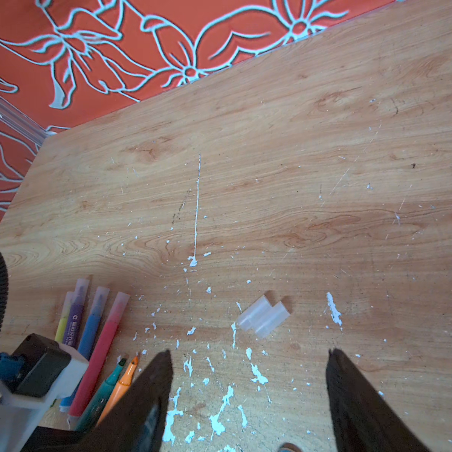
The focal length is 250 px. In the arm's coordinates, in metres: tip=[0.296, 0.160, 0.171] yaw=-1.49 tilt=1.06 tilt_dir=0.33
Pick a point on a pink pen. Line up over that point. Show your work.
Pink pen: pixel (98, 356)
Where the gripper would land: (323, 372)
Gap right in the image ≈ -0.260 m
Gap up in the image ≈ 0.021 m
Image right, in the arm's axes = (cos(yaw), sin(yaw)) = (cos(-1.49), sin(-1.49)) = (0.081, -0.997)
Image up, in the arm's axes = (-sin(yaw), cos(yaw)) = (0.997, 0.081)
Move = gap right * image right + gap up * image up = -0.260 * (0.081, -0.997) + 0.021 * (0.997, 0.081) = (0.000, 0.261) m
Target = tip + move = (0.296, 0.160) + (0.000, 0.261) = (0.296, 0.421) m
Length of the move = sqrt(0.000^2 + 0.261^2) = 0.261 m
Already lined up (within 0.02 m)? 0.261 >= 0.02, so no
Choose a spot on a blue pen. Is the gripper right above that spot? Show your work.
Blue pen: pixel (101, 294)
Where the gripper would land: (323, 372)
Gap right in the image ≈ -0.283 m
Gap up in the image ≈ 0.094 m
Image right, in the arm's axes = (cos(yaw), sin(yaw)) = (cos(-1.49), sin(-1.49)) = (0.081, -0.997)
Image up, in the arm's axes = (-sin(yaw), cos(yaw)) = (0.997, 0.081)
Move = gap right * image right + gap up * image up = -0.283 * (0.081, -0.997) + 0.094 * (0.997, 0.081) = (0.071, 0.290) m
Target = tip + move = (0.296, 0.160) + (0.071, 0.290) = (0.367, 0.450) m
Length of the move = sqrt(0.071^2 + 0.290^2) = 0.299 m
Lined up (within 0.02 m)? 0.299 >= 0.02, so no
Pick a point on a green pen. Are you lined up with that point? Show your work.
Green pen: pixel (88, 419)
Where the gripper would land: (323, 372)
Gap right in the image ≈ -0.251 m
Gap up in the image ≈ -0.036 m
Image right, in the arm's axes = (cos(yaw), sin(yaw)) = (cos(-1.49), sin(-1.49)) = (0.081, -0.997)
Image up, in the arm's axes = (-sin(yaw), cos(yaw)) = (0.997, 0.081)
Move = gap right * image right + gap up * image up = -0.251 * (0.081, -0.997) + (-0.036) * (0.997, 0.081) = (-0.056, 0.247) m
Target = tip + move = (0.296, 0.160) + (-0.056, 0.247) = (0.240, 0.407) m
Length of the move = sqrt((-0.056)^2 + 0.247^2) = 0.253 m
Lined up (within 0.02 m)? 0.253 >= 0.02, so no
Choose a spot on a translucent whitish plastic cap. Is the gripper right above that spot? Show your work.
Translucent whitish plastic cap: pixel (261, 317)
Where the gripper would land: (323, 372)
Gap right in the image ≈ -0.051 m
Gap up in the image ≈ 0.045 m
Image right, in the arm's axes = (cos(yaw), sin(yaw)) = (cos(-1.49), sin(-1.49)) = (0.081, -0.997)
Image up, in the arm's axes = (-sin(yaw), cos(yaw)) = (0.997, 0.081)
Move = gap right * image right + gap up * image up = -0.051 * (0.081, -0.997) + 0.045 * (0.997, 0.081) = (0.041, 0.054) m
Target = tip + move = (0.296, 0.160) + (0.041, 0.054) = (0.337, 0.214) m
Length of the move = sqrt(0.041^2 + 0.054^2) = 0.068 m
Lined up (within 0.02 m)? 0.068 >= 0.02, so no
